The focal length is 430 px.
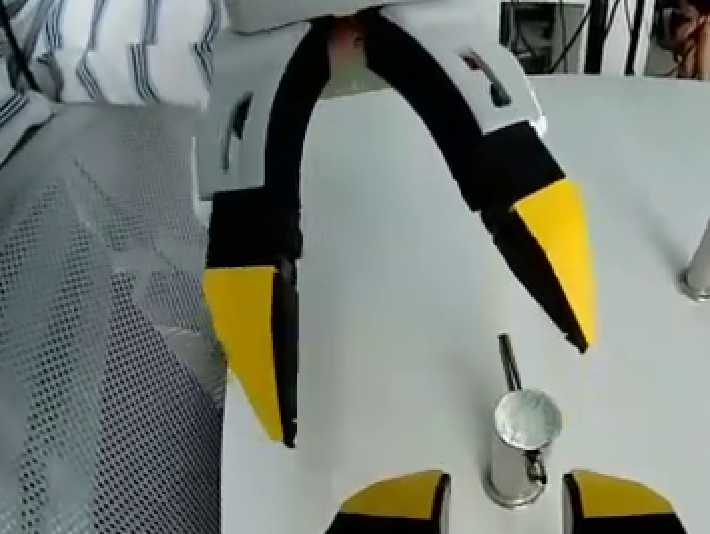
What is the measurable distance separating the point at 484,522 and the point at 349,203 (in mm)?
232

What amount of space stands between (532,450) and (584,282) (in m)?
0.049

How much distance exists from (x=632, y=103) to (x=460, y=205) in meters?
0.282

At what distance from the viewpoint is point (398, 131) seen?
15.22 inches

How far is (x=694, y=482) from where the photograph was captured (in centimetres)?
11.9

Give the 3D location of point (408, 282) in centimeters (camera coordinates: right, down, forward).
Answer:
(3.1, 0.9, 24.4)

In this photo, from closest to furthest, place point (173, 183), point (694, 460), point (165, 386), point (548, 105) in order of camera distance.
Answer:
point (694, 460), point (165, 386), point (173, 183), point (548, 105)

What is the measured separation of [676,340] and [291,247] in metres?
0.194

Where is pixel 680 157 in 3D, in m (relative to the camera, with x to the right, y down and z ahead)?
(0.279, -0.105, 0.287)

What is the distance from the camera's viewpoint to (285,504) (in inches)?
6.54

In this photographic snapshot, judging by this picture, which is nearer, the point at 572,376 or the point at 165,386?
the point at 572,376

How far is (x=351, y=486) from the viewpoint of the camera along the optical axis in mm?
166

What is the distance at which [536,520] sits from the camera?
0.441 feet

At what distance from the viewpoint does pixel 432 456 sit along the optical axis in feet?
0.548

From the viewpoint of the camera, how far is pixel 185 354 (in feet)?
0.826

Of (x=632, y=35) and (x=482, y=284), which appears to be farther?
(x=632, y=35)

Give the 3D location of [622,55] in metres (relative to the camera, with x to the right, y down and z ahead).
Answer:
(1.141, -1.014, 1.492)

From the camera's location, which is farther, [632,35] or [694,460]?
[632,35]

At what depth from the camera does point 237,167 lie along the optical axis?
4.55 inches

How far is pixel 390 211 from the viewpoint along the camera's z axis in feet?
0.971

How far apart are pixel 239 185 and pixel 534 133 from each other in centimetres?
8.5

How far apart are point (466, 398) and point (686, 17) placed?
2.250m

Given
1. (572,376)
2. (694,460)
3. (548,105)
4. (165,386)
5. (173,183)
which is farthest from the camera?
(548,105)
